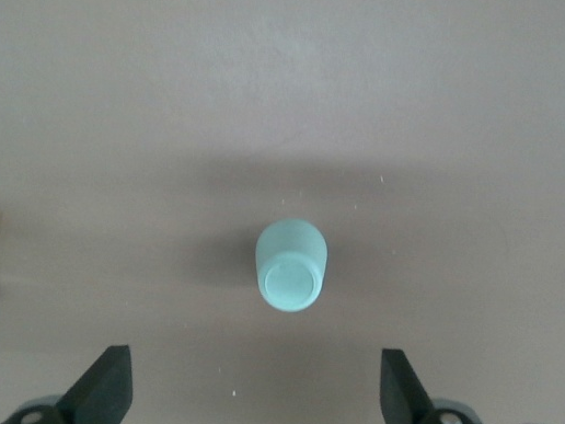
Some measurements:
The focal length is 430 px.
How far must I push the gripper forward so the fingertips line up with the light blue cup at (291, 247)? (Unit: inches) 8.7 in
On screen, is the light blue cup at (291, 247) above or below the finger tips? above
